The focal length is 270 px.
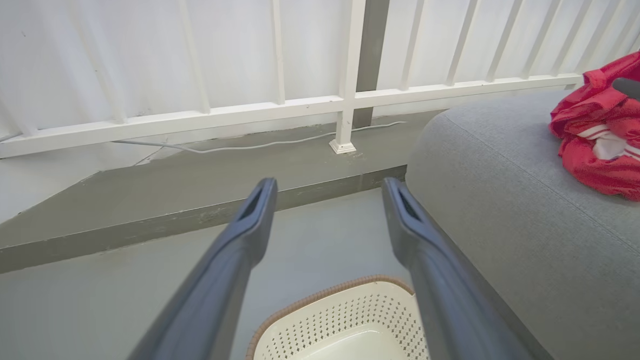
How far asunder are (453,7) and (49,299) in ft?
4.74

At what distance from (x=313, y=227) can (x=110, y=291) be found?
0.48 metres

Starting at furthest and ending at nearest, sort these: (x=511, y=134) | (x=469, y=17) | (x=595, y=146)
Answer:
(x=469, y=17), (x=511, y=134), (x=595, y=146)

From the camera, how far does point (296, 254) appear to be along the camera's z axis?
2.161ft

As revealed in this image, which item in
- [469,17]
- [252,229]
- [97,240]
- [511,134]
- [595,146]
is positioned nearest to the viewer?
[252,229]

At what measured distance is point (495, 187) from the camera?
454 millimetres

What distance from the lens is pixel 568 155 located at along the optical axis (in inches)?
15.50

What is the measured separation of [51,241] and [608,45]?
6.665 ft

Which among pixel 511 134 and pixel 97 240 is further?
pixel 97 240

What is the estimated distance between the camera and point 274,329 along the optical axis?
0.41 metres

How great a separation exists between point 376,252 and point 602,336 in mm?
416

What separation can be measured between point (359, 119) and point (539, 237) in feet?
2.49

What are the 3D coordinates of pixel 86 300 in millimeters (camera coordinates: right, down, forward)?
(-500, 259, 544)

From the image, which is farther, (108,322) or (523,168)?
(108,322)

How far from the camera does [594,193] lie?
36.2 cm

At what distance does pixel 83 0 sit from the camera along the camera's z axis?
0.58m

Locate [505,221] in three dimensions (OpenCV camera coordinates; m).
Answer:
(0.315, 0.071, 0.442)

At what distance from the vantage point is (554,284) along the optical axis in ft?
1.25

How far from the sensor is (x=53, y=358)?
0.46m

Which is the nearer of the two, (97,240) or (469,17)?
(97,240)

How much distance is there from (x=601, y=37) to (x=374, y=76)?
3.203 feet

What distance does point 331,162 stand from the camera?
838 millimetres

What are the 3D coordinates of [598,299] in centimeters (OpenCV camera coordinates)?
(37.1, 16.0, 33.3)
